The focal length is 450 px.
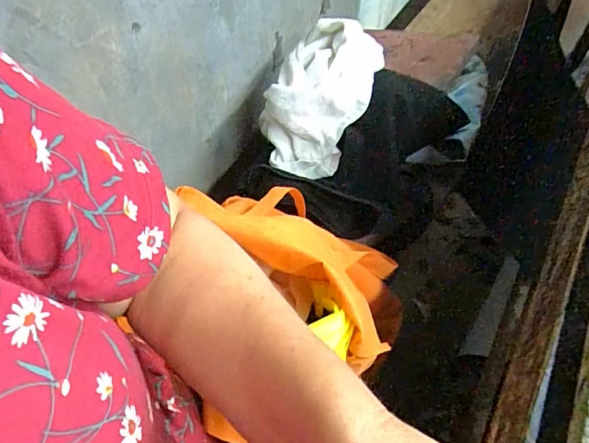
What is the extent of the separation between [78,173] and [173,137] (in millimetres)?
452

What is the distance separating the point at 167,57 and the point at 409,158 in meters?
0.370

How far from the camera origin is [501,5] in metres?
0.993

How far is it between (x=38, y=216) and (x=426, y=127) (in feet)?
1.997

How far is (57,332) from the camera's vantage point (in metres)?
0.180

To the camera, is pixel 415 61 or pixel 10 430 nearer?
pixel 10 430

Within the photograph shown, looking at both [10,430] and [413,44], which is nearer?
[10,430]

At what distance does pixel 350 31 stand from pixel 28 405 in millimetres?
613

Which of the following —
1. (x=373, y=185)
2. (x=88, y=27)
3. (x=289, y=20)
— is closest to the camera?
(x=88, y=27)

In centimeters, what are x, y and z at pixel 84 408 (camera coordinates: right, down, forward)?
(-8.9, 7.9, 18.4)

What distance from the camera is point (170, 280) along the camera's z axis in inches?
9.93

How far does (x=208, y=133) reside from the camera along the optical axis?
0.701 meters

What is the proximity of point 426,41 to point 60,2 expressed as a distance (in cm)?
65.1

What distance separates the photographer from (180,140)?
0.643m

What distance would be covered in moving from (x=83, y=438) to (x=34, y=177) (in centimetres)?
11.0

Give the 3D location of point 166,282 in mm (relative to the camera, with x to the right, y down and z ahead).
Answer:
(-74, 35, 252)

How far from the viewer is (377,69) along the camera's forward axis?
0.672m

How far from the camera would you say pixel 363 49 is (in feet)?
2.153

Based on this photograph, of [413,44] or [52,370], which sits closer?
[52,370]

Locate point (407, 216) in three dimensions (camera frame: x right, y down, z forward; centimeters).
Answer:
(15.5, -0.7, 62.5)

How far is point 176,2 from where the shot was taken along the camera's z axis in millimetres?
542

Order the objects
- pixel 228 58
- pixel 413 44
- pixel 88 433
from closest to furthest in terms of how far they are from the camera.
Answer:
1. pixel 88 433
2. pixel 228 58
3. pixel 413 44

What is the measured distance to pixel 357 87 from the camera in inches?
24.57
